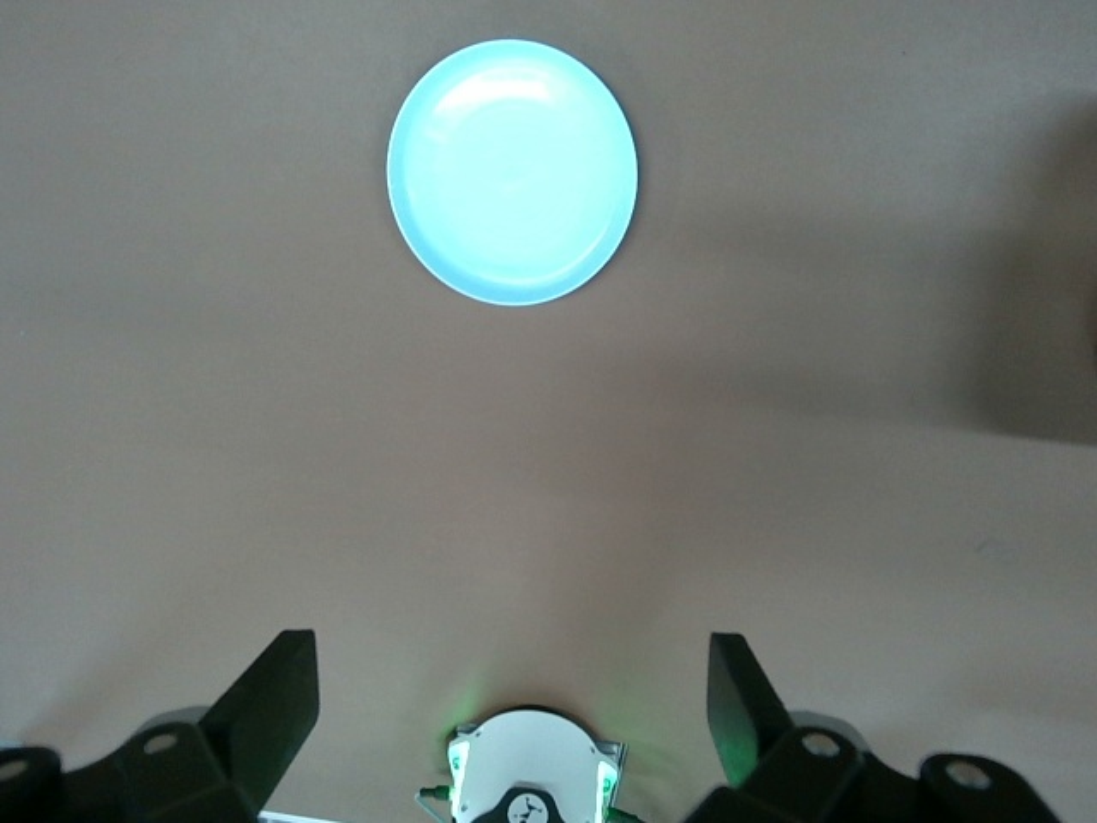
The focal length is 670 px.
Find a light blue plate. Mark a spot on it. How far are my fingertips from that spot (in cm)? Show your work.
Where the fingertips would meet: at (512, 670), depth ≈ 16.4 cm
Light blue plate: at (511, 150), depth ≈ 49.1 cm
Forward = object depth - fingertip depth = 49.1 - 16.4 = 32.7 cm
Right of the fingertips ≈ -2.1 cm
Down from the fingertips ≈ -26.2 cm
Distance = √(forward² + right² + down²) = √(32.7² + (-2.1)² + (-26.2)²) = 42.0 cm
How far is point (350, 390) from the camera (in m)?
0.584
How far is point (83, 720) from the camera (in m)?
0.779
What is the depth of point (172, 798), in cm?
9.3
